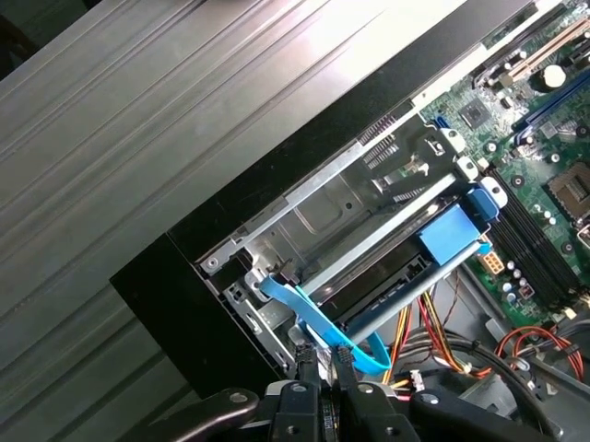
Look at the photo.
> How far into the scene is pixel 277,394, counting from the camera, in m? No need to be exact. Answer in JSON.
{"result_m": 0.11}
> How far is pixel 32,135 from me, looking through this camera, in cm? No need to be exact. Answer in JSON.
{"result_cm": 34}
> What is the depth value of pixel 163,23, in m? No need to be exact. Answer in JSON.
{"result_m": 0.34}
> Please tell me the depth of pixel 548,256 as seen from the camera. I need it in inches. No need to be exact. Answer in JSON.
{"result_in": 13}
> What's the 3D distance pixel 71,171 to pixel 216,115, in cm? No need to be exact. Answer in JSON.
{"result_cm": 15}
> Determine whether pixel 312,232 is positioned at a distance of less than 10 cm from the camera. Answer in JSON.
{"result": false}
